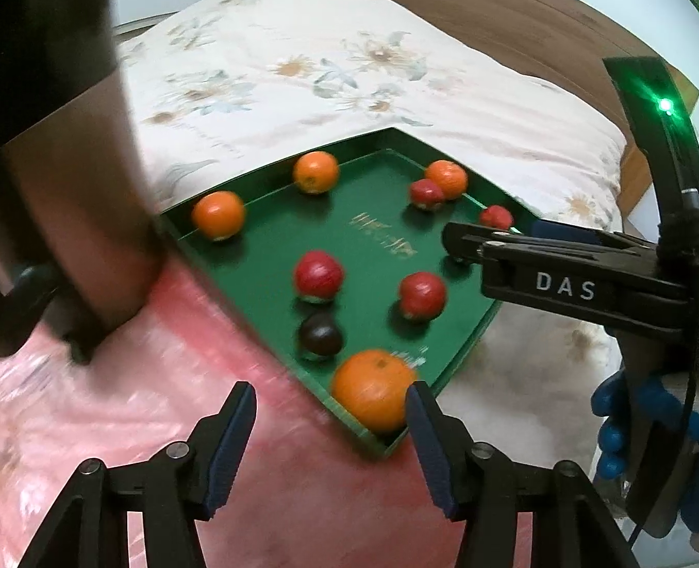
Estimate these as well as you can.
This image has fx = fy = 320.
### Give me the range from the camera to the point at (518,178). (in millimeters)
I'd estimate 396 millimeters.

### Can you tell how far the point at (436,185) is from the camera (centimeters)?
28.9 centimeters from the camera.

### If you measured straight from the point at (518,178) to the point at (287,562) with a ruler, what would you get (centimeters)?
It comes to 49.0 centimeters.

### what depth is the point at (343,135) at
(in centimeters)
It's 36.5 centimeters away.

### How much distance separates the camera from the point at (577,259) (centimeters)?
About 8.8 centimeters from the camera.

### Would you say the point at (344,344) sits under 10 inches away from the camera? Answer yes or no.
Yes.

